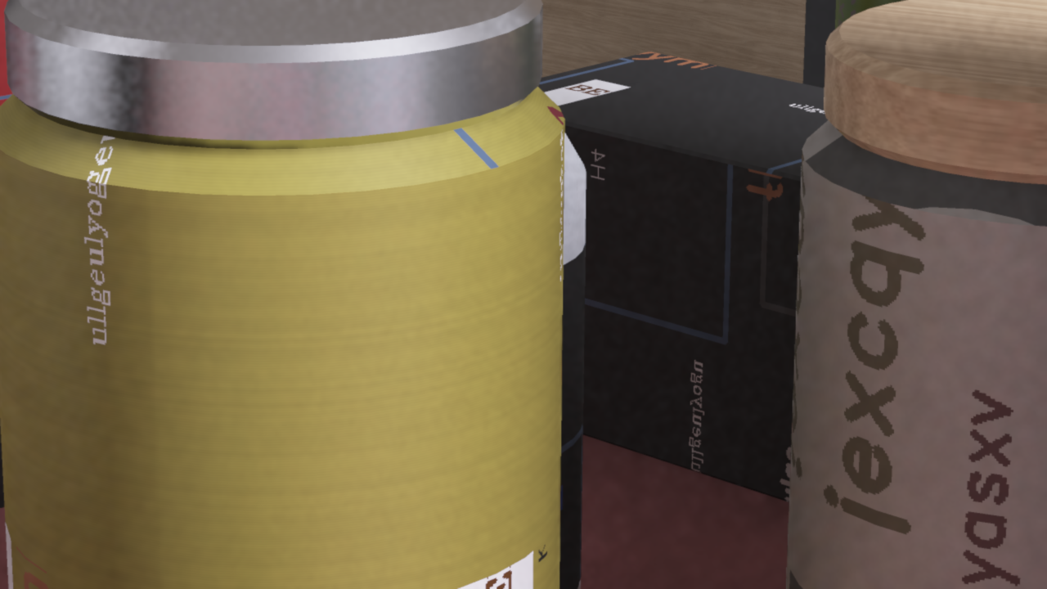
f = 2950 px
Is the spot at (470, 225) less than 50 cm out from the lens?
Yep.
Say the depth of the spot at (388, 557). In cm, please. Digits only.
43.1
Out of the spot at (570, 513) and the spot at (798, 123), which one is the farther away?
spot at (798, 123)
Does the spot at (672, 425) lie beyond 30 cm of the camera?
Yep.
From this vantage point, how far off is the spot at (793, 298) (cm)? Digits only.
64.1
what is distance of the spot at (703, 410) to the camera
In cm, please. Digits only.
66.7
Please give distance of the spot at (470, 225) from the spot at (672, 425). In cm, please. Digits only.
25.7
